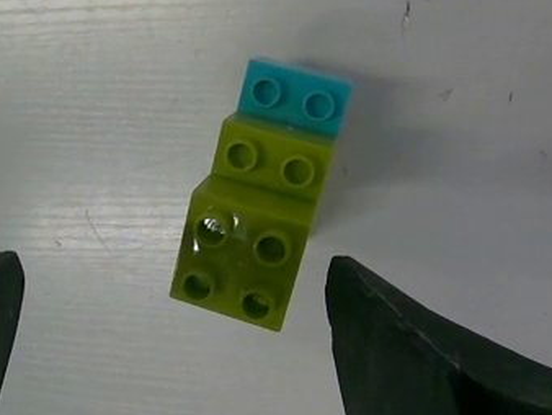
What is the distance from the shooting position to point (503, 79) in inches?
8.59

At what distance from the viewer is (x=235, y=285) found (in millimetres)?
166

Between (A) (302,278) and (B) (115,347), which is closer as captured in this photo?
(A) (302,278)

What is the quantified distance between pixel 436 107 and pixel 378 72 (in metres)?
0.023

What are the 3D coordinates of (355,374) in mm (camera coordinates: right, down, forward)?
(15, 32, 127)

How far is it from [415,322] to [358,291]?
0.067 ft

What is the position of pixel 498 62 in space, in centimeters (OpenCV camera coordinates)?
(7.2, -4.7, 21.7)

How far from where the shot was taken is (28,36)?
235mm

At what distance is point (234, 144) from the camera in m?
0.173

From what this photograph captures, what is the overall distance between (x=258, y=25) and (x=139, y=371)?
0.495ft

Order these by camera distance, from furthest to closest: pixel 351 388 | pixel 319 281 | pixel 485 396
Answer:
pixel 319 281, pixel 351 388, pixel 485 396

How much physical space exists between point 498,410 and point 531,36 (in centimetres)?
17.3

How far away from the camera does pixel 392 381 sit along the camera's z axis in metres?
0.103

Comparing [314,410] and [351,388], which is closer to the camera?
[351,388]

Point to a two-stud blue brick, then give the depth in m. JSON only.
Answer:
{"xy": [299, 93], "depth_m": 0.189}

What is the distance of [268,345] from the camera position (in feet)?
0.845

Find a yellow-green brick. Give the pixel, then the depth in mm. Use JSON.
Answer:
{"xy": [255, 236], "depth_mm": 162}

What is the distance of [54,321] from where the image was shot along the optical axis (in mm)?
269

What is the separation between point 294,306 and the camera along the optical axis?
0.251 m
